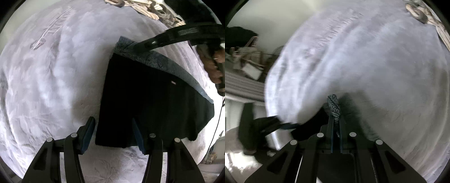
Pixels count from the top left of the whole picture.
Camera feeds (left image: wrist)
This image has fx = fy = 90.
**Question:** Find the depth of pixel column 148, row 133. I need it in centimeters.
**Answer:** 7.8 centimeters.

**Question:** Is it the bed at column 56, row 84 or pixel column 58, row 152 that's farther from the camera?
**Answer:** The bed at column 56, row 84.

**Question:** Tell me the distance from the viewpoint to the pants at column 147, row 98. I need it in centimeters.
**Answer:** 13.2 centimeters.

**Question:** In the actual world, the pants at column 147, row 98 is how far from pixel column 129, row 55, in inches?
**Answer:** 3.2 inches.

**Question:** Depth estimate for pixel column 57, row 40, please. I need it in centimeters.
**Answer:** 12.0 centimeters.

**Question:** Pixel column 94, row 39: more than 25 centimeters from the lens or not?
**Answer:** No.

